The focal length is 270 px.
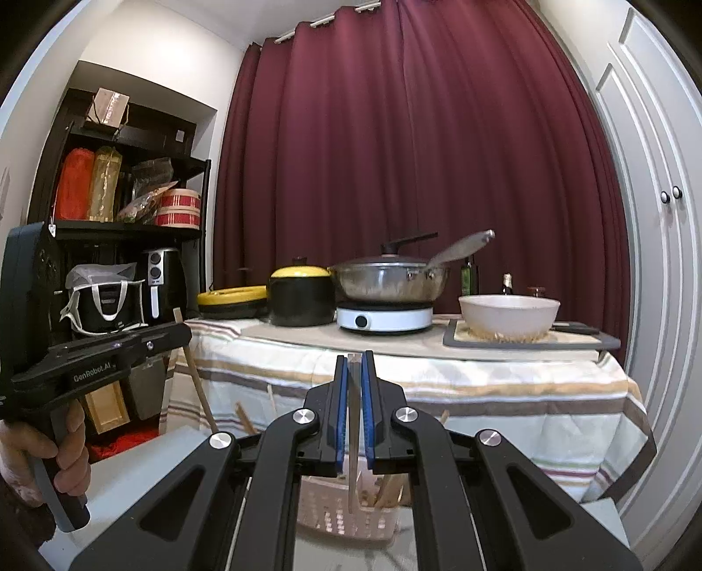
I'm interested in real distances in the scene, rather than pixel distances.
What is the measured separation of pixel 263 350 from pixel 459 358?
0.453 metres

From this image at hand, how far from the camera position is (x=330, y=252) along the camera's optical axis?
1.130m

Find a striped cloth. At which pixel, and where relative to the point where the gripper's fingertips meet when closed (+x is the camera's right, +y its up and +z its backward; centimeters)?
(503, 395), offset (25.1, -12.9, -25.0)

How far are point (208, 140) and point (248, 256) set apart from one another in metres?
0.719

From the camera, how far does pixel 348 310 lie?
0.640 m

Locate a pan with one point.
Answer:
(391, 278)

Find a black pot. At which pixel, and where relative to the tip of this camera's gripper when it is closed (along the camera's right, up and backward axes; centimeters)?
(300, 296), offset (-15.1, 3.6, -62.5)

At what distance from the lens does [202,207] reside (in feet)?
3.498

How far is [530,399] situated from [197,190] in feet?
4.807

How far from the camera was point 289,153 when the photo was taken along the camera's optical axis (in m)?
1.093

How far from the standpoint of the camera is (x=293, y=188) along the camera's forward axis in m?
1.114

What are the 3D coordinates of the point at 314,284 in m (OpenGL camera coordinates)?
(-0.112, 0.032, -0.762)

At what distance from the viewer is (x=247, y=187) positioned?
1.170 m

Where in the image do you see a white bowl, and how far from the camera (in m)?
(510, 314), 0.438 m

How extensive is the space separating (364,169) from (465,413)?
93.2 cm

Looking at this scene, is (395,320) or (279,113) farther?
(279,113)

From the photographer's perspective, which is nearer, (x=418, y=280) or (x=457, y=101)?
(x=418, y=280)

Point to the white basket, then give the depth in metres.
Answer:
(332, 513), 0.280 metres

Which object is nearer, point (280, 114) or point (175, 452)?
point (175, 452)

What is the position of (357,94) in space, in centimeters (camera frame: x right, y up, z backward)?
(1.6, 88.9, -94.4)

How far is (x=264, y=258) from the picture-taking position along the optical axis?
121.2 centimetres

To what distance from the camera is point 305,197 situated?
111.5 centimetres
